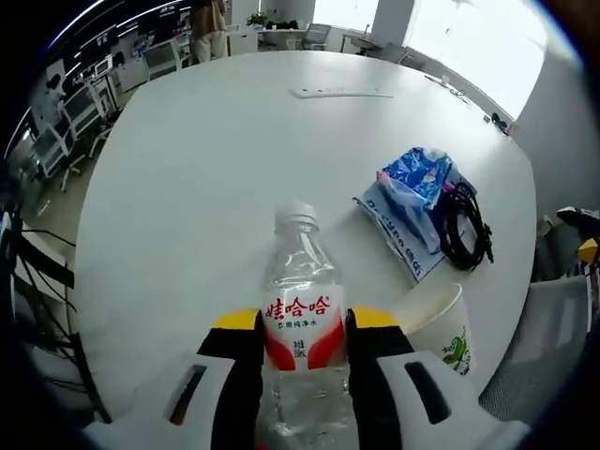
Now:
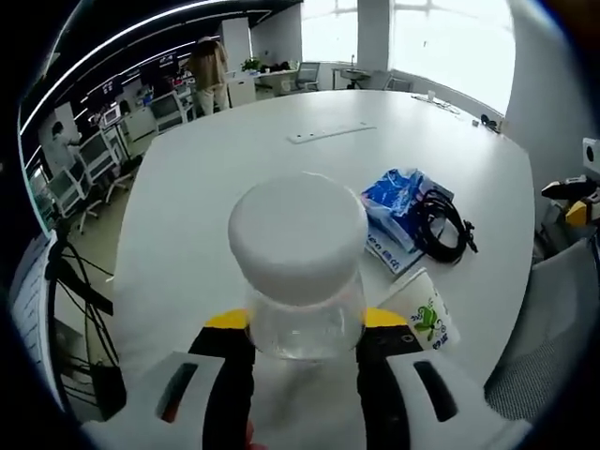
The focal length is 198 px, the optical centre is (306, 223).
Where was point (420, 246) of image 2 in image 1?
[443, 247]
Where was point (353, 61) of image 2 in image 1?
[367, 31]
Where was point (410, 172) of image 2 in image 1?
[436, 155]
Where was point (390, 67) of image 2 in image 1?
[405, 44]
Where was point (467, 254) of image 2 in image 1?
[483, 263]
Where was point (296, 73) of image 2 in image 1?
[304, 33]
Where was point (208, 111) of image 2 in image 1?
[204, 60]
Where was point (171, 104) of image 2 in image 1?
[166, 53]
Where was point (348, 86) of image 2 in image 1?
[357, 54]
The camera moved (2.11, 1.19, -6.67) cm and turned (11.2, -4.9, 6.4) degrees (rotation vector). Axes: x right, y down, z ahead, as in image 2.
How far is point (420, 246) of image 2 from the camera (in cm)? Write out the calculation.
In image 1: (443, 247)
Lens distortion: too large to triangulate
Estimated depth ≈ 22.3 cm
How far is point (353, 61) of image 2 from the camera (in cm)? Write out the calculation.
In image 1: (367, 31)
Lens distortion: too large to triangulate
Estimated depth ≈ 238.8 cm
